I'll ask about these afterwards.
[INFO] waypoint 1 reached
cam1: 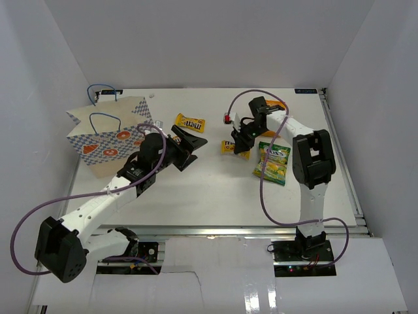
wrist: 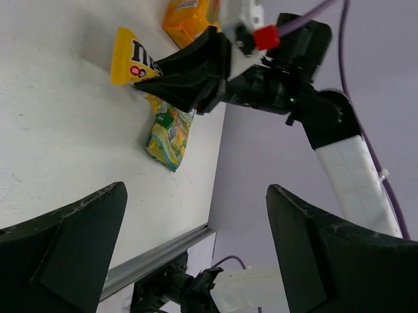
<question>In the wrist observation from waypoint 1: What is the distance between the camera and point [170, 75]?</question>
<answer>30.7 cm</answer>
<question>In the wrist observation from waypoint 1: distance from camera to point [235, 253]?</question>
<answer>80.0 cm</answer>
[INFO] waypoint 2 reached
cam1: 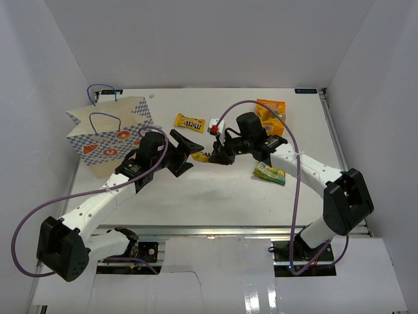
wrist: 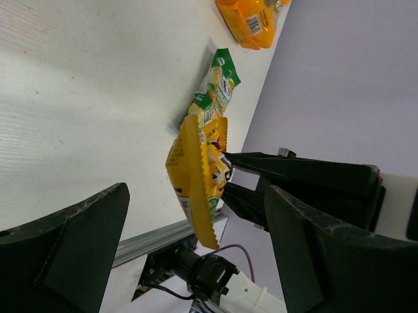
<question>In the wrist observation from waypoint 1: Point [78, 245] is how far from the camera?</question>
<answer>9.6 cm</answer>
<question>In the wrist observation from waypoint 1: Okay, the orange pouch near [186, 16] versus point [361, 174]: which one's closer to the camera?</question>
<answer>point [361, 174]</answer>
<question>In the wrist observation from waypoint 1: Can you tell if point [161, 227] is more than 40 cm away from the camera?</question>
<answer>yes</answer>
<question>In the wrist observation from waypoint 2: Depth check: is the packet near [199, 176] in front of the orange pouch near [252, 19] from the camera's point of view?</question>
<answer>yes</answer>
